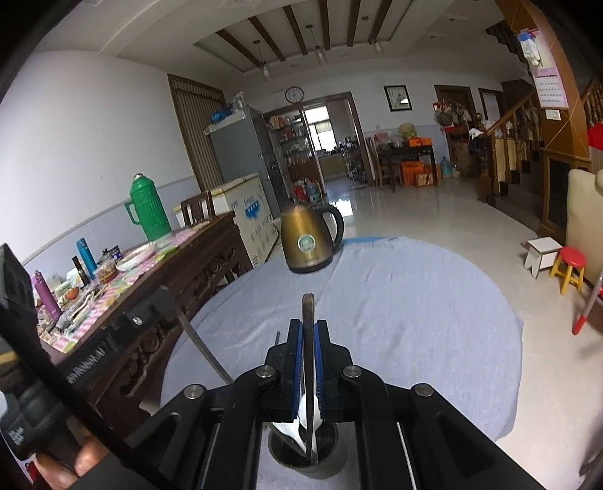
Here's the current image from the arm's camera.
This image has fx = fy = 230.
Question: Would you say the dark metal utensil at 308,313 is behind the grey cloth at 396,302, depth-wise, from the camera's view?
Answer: no

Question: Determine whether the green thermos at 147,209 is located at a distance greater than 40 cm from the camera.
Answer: yes

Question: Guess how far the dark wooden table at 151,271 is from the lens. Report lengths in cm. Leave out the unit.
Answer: 56.6

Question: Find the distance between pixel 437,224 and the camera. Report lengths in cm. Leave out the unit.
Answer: 221.8

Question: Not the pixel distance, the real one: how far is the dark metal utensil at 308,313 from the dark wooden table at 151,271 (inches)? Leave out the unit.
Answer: 24.9

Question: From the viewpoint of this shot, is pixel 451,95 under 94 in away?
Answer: no

